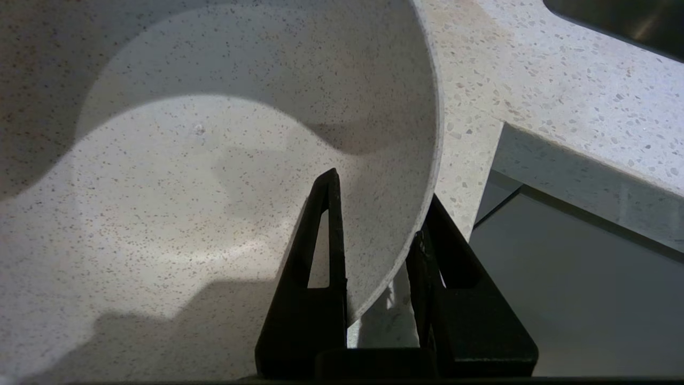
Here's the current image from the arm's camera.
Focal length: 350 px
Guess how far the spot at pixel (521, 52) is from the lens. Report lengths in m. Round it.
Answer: 0.21
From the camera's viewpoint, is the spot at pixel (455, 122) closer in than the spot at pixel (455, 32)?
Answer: yes
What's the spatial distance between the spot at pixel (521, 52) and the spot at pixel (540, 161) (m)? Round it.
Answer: 0.07
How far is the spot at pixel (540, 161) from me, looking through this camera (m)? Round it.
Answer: 0.20
